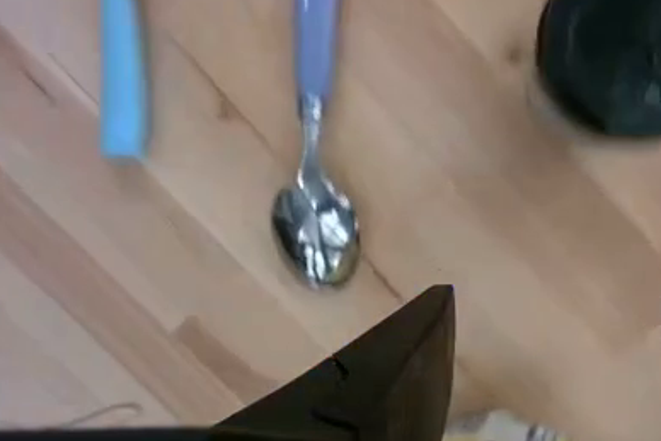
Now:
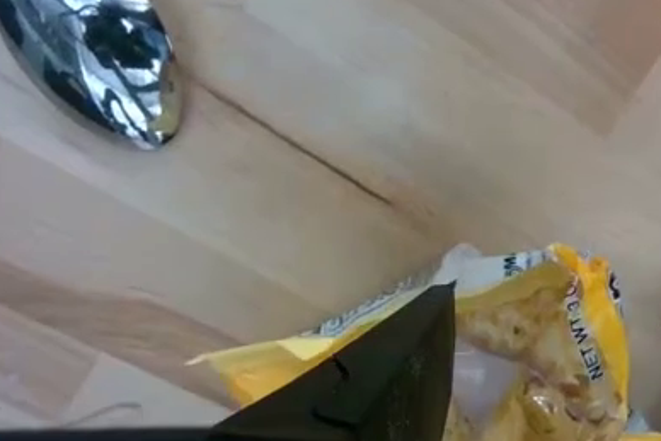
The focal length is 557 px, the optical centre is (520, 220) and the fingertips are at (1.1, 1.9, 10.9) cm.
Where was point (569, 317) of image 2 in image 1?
out of view
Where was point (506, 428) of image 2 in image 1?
out of view
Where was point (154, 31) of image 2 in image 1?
[349, 219]
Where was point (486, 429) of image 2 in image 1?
out of view
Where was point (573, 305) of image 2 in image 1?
out of view
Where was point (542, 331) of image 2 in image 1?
out of view
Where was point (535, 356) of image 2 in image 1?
out of view
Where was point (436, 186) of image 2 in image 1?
[497, 364]
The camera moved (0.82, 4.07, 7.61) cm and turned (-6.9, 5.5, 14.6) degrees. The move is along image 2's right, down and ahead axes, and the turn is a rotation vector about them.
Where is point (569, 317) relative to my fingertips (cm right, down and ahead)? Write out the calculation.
Same point in image 1: out of view, so can't triangulate
Depth by eye ≈ 13.1 cm
Right of the camera = (x - centre x) · depth / focal length = (569 - 520) · 13.1 / 557 = 1.2 cm
Down from the camera = (y - centre y) · depth / focal length = (317 - 220) · 13.1 / 557 = 2.3 cm
From the fingertips = (right, down, depth) - fingertips = (1.2, 2.3, 13.1) - (1.1, 1.9, 10.9) = (0.1, 0.4, 2.2) cm
Between the fingers? no
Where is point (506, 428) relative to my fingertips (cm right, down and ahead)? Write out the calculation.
Same point in image 1: out of view, so can't triangulate
Depth by eye ≈ 13.2 cm
Right of the camera = (x - centre x) · depth / focal length = (506 - 520) · 13.2 / 557 = -0.3 cm
Down from the camera = (y - centre y) · depth / focal length = (428 - 220) · 13.2 / 557 = 4.9 cm
From the fingertips = (right, down, depth) - fingertips = (-0.3, 4.9, 13.2) - (1.1, 1.9, 10.9) = (-1.4, 3.0, 2.3) cm
Between the fingers? no
